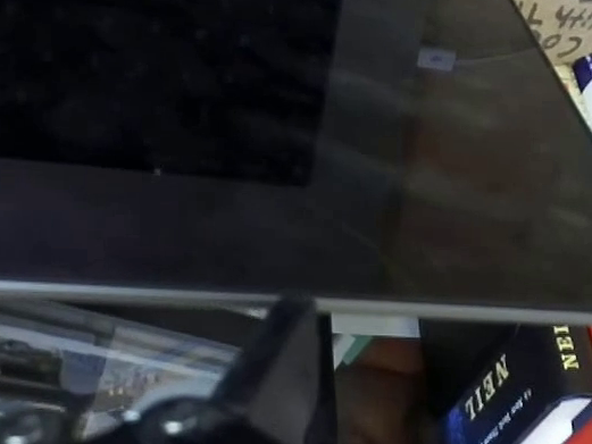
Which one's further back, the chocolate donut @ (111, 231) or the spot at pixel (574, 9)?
not in view
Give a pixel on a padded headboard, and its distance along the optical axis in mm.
not in this picture
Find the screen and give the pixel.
(31, 39)
